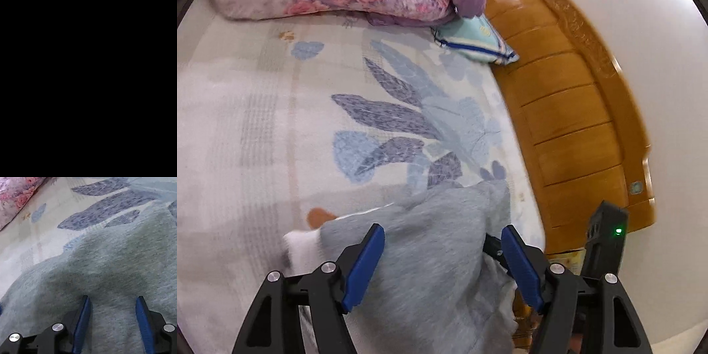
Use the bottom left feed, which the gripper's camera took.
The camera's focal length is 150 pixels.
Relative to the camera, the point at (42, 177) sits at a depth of 453 millimeters.
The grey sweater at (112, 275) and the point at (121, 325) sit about 42 millimeters from each other.
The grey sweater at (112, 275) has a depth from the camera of 117 millimeters.
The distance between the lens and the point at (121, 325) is 110 millimeters.
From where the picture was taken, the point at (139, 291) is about 115 millimeters away.
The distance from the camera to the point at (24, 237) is 446 millimeters.
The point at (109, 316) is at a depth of 115 millimeters.
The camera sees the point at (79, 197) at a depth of 394 millimeters.
